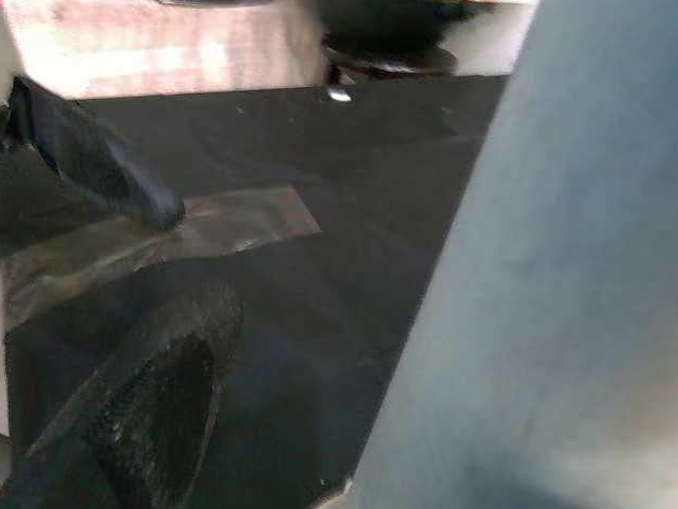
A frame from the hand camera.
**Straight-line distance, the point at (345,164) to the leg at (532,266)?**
10.8 in.

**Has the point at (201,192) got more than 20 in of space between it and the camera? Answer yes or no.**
No.

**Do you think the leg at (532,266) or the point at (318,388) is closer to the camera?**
The leg at (532,266).

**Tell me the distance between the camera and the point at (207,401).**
3.0 in.

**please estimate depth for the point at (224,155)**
11.6 in.

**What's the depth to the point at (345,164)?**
12.3 in.

